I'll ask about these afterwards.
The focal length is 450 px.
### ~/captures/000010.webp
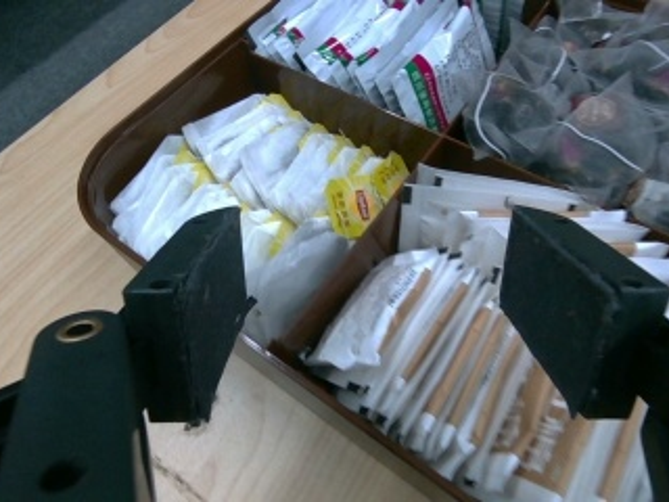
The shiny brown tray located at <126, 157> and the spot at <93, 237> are 0.067 m apart.
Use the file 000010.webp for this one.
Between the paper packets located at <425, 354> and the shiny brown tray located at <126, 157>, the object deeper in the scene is the shiny brown tray.
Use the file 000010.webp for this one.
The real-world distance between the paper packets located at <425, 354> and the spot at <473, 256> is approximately 0.045 m.
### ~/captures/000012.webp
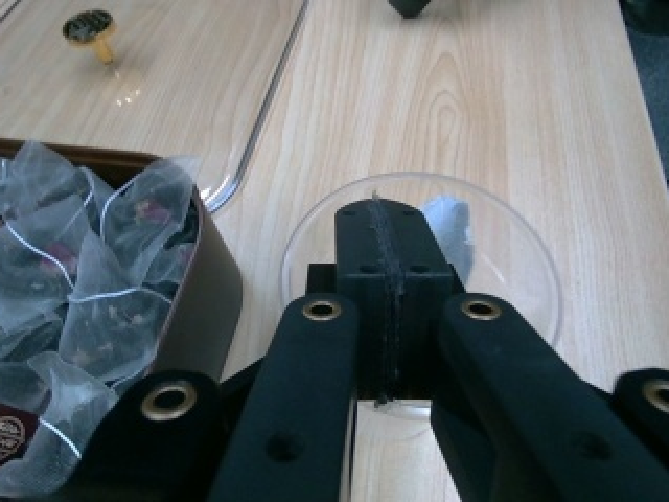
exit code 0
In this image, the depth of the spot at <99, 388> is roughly 0.145 m.
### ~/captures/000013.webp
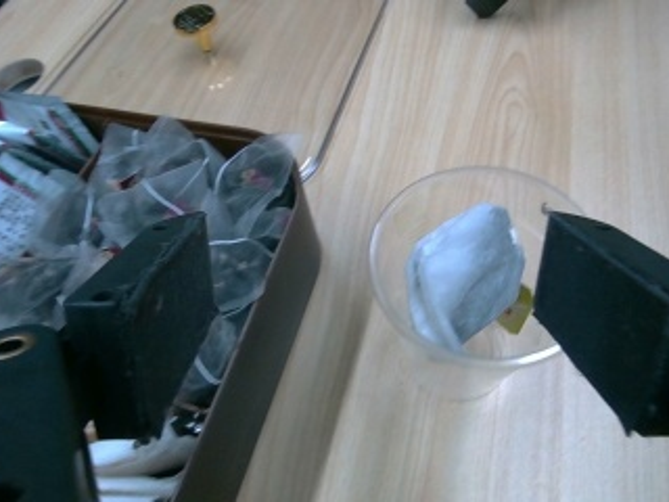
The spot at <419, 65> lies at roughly 0.321 m from the camera.
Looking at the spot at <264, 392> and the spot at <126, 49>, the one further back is the spot at <126, 49>.
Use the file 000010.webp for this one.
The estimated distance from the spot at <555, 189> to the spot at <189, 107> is 0.181 m.
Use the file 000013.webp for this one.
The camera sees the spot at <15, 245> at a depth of 0.223 m.
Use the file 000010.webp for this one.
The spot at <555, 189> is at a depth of 0.181 m.
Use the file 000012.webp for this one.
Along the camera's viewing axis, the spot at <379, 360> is 0.091 m out.
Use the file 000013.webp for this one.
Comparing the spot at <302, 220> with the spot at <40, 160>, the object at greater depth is the spot at <40, 160>.
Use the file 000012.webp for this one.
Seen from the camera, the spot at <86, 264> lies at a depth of 0.157 m.
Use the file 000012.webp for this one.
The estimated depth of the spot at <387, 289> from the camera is 0.089 m.
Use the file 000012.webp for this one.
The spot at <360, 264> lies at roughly 0.094 m from the camera.
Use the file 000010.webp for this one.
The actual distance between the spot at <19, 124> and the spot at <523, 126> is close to 1.514 m.
